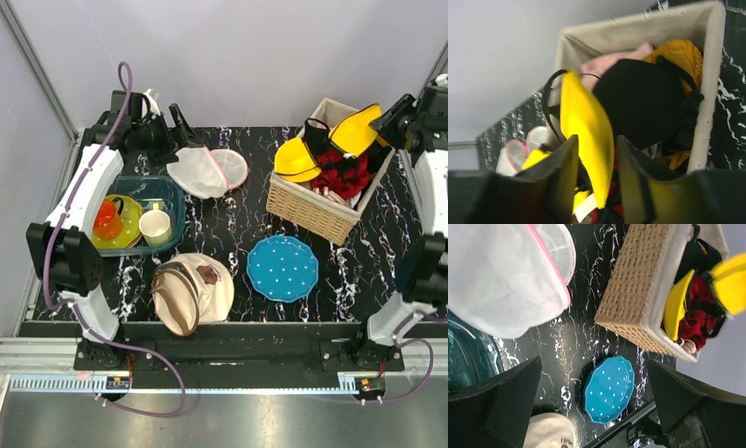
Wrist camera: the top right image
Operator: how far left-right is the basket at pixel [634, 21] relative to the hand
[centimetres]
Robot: right: 5.2
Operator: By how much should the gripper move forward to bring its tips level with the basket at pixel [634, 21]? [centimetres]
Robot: 18.1
